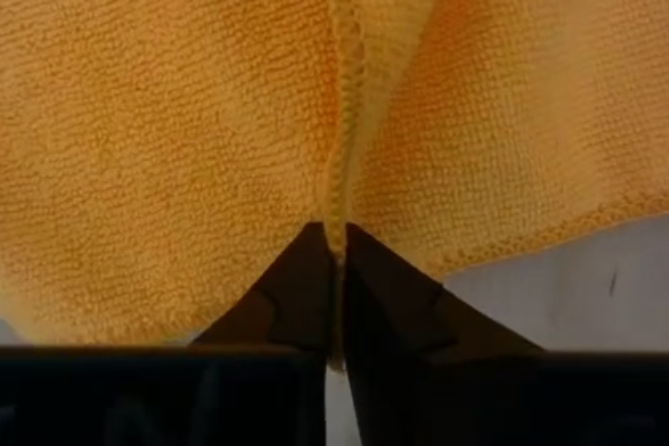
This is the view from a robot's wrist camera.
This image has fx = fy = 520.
Q: What's the lateral misalignment of the orange towel @ <453, 58> relative to the jaws? Use cm. Use signs: + is right.
A: +2.6
Q: Ignoring left-right and up-down, how far ahead of the fingers along the gripper's axis is the orange towel @ <453, 58>? Use cm.
A: 2.1
